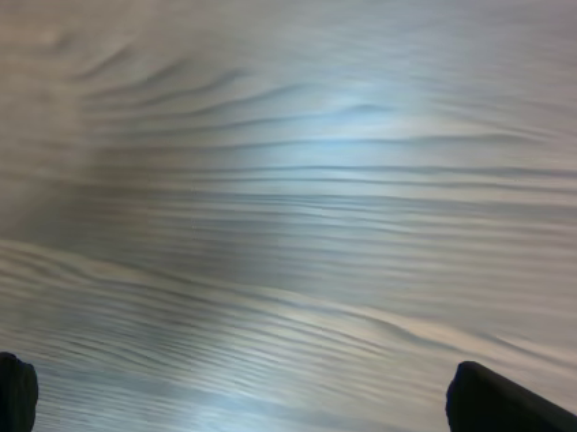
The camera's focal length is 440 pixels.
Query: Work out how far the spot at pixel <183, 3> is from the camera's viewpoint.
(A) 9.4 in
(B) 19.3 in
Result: (A) 9.4 in
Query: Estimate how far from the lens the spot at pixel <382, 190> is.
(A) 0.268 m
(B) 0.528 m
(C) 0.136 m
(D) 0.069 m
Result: (A) 0.268 m
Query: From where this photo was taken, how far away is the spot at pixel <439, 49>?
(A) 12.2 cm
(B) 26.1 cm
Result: (B) 26.1 cm
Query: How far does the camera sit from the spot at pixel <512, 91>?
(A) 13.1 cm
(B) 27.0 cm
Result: (B) 27.0 cm
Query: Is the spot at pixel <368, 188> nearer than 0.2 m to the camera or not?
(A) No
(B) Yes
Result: (A) No
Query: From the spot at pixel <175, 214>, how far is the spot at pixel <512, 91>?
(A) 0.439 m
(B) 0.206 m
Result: (B) 0.206 m
